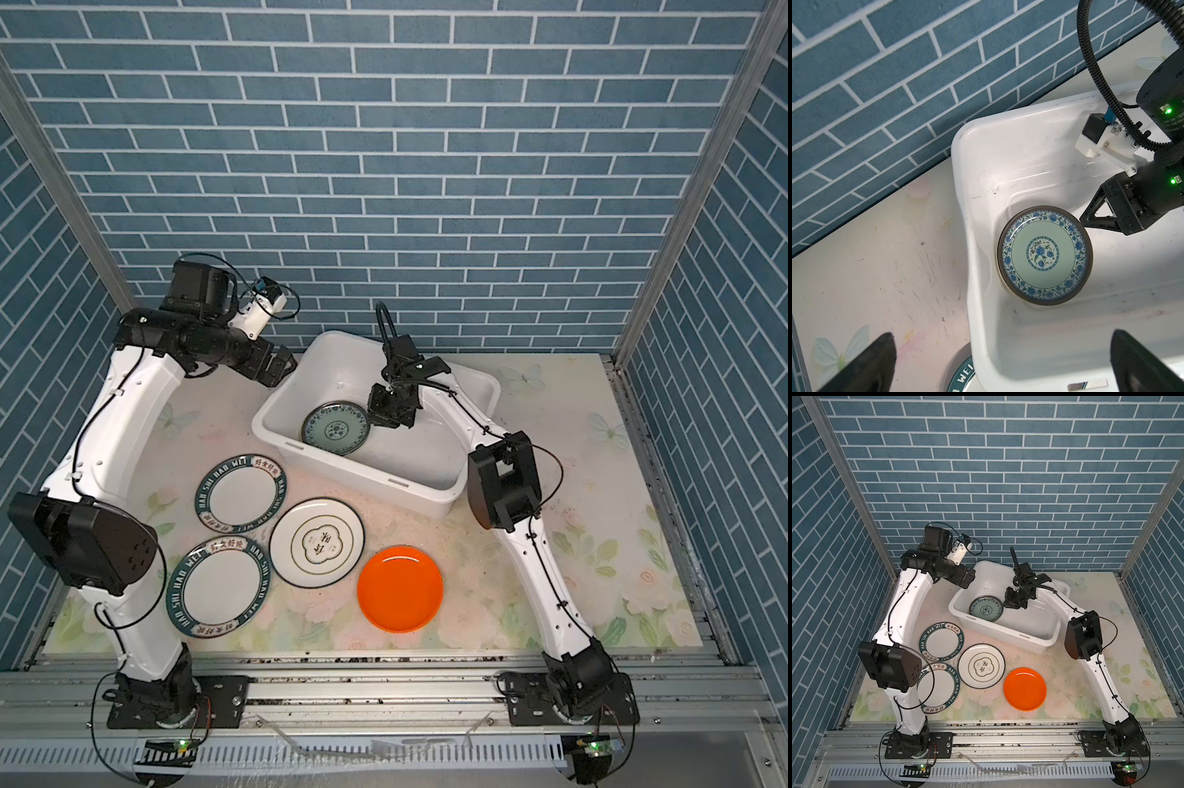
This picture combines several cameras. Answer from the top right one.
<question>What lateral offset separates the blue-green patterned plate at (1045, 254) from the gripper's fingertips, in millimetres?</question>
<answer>Right 77 millimetres.</answer>
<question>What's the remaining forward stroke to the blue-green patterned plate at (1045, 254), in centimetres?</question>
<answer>24.2 centimetres.</answer>
